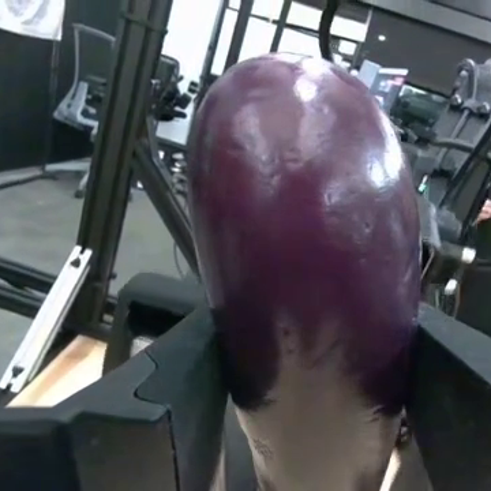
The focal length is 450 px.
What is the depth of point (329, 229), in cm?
6.7
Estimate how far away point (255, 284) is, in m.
0.072
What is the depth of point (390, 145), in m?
0.073
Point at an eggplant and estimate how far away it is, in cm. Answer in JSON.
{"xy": [303, 202], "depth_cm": 6.6}
